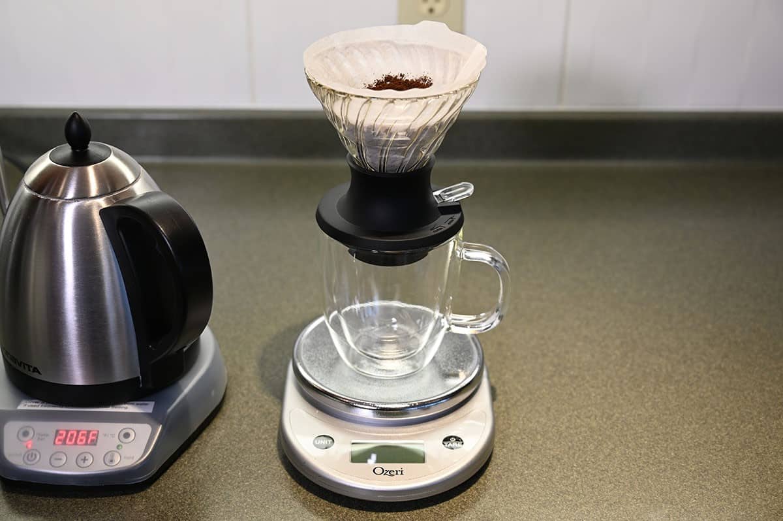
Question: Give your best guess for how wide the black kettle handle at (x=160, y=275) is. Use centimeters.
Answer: Approx. 5.9 centimeters

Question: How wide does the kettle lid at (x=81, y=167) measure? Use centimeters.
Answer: Approx. 7.6 centimeters

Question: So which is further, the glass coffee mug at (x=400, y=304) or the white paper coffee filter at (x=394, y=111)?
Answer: The glass coffee mug

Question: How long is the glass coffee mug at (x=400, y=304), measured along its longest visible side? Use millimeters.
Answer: Approx. 143 millimeters

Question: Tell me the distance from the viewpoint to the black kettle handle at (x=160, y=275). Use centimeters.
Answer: Approx. 86.2 centimeters

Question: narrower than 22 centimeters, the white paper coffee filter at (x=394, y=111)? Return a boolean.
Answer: True

